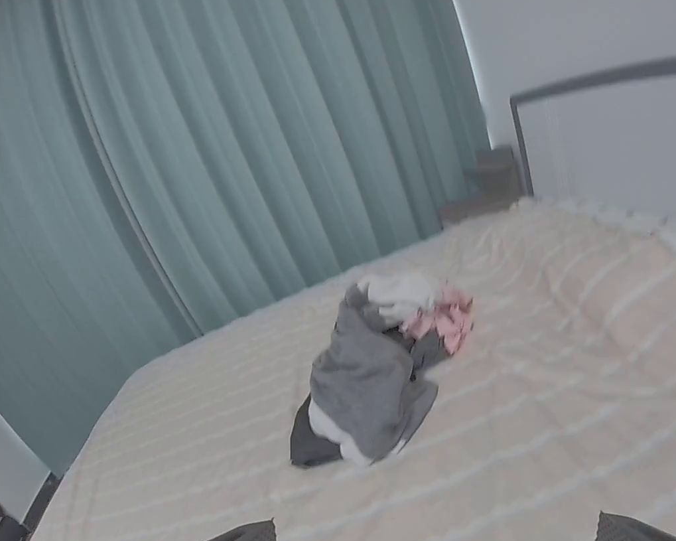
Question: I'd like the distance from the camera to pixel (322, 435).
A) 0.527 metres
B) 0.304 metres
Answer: A

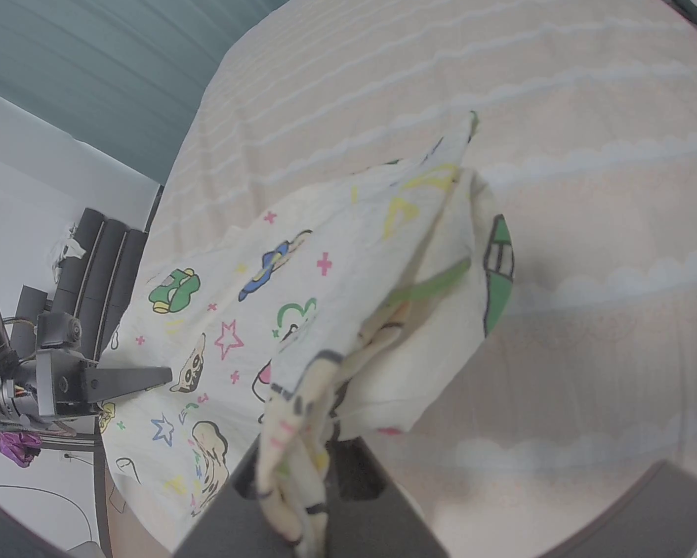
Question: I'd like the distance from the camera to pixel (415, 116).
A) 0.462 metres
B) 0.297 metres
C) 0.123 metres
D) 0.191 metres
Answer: D

